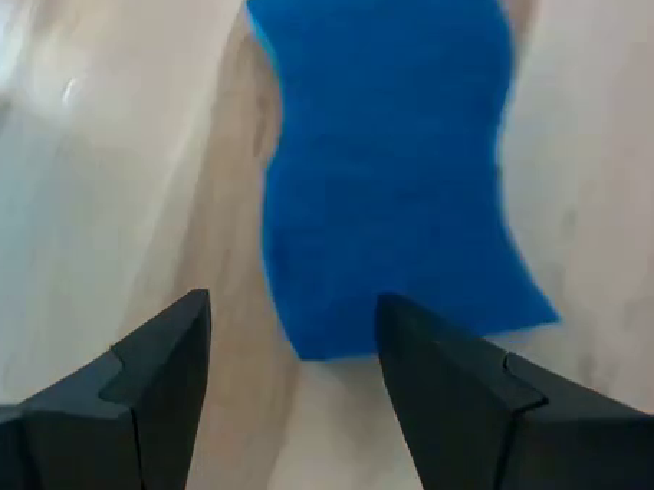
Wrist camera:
how much further does the gripper need to advance to be level with the blue sponge at (x=388, y=42)
(Unit: centimetres) Use a full sentence. Moving straight along its axis, the tool tip reaches the level of the blue sponge at (x=388, y=42) after 4.9 centimeters.
Is the blue sponge at (x=388, y=42) on the gripper's line, within 3 centimeters? No.
